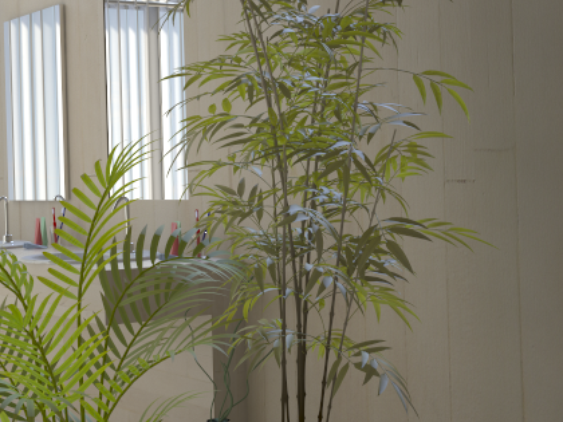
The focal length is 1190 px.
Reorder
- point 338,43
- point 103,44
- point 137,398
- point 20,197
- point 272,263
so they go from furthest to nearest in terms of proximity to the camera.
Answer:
point 20,197 → point 103,44 → point 137,398 → point 272,263 → point 338,43

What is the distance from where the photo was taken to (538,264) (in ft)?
9.78

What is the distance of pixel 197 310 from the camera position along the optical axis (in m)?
3.98

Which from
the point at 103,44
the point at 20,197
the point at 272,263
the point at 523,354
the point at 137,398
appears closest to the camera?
the point at 272,263

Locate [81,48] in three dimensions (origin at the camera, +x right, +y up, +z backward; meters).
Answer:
(-0.86, 0.70, -5.07)

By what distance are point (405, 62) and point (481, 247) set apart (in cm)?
58

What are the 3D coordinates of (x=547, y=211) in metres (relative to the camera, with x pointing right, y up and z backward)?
(0.65, 0.00, -2.95)

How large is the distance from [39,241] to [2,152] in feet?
2.90

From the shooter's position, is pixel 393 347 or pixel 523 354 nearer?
pixel 523 354

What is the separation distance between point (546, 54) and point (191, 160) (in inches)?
68.4

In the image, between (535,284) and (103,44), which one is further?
(103,44)

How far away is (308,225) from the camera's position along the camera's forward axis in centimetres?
292

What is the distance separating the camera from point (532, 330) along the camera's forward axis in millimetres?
3005

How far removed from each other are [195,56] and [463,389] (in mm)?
1697

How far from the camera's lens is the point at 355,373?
3.60 m

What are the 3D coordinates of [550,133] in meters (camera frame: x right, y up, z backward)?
(0.66, 0.19, -2.93)

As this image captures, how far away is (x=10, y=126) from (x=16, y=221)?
0.46 metres

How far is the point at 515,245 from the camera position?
9.98ft

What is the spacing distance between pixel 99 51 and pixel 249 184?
49.2 inches

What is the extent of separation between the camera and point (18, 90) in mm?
5602

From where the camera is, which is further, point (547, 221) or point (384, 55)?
point (384, 55)

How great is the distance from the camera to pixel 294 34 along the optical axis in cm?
263

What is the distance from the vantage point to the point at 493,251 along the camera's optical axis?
310 cm
